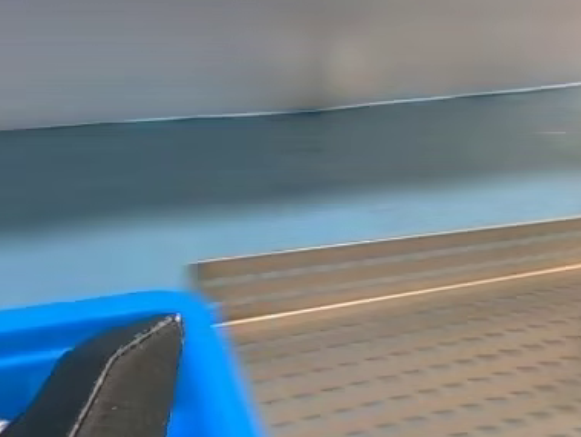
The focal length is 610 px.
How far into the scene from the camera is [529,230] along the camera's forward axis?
1.291 ft

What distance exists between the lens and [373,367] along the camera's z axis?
0.311 metres

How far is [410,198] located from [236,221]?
141 millimetres

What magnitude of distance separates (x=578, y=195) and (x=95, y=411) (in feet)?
1.672

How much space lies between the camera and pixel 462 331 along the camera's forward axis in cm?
33.9

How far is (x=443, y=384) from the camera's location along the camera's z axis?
0.299 metres

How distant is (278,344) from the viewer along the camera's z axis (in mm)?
326

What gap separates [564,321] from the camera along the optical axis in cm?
35.0

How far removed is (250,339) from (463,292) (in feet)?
0.461

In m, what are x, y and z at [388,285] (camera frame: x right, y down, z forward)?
(0.061, 0.042, 0.369)

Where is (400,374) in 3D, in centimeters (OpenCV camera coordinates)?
(5.8, 8.1, 30.6)

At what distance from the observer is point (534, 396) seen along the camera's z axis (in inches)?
11.48

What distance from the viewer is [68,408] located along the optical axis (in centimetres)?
6.8

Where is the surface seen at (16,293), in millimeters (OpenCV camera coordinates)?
(-152, 42, 340)

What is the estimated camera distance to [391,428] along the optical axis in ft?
0.892

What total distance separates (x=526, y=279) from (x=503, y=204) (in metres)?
0.104

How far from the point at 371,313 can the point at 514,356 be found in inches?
3.29
